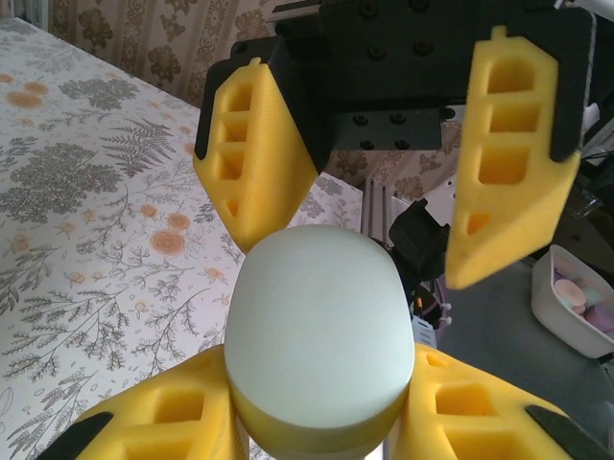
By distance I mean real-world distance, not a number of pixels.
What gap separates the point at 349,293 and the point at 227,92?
85 millimetres

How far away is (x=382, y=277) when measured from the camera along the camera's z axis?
85 mm

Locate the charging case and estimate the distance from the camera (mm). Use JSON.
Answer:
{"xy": [317, 335], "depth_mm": 72}

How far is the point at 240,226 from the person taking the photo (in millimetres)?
116

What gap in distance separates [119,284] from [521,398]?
1.296 ft

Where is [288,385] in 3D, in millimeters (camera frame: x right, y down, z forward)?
(-4, 27, 66)

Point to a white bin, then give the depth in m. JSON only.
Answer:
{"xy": [576, 307], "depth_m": 0.701}

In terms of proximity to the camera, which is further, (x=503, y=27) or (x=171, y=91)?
(x=171, y=91)

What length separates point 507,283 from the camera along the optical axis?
0.752 meters

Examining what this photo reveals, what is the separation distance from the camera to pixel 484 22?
0.098 metres

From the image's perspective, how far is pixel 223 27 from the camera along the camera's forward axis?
2.224 ft

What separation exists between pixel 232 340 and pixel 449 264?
0.055m

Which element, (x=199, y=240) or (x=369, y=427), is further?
(x=199, y=240)

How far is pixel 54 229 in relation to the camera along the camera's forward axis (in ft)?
1.292

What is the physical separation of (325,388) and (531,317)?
0.767m

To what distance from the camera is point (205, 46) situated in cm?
70.3

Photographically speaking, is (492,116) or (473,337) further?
(473,337)

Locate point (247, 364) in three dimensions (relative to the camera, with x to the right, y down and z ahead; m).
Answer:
(-0.012, 0.025, 0.069)

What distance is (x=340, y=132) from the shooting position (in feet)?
0.555
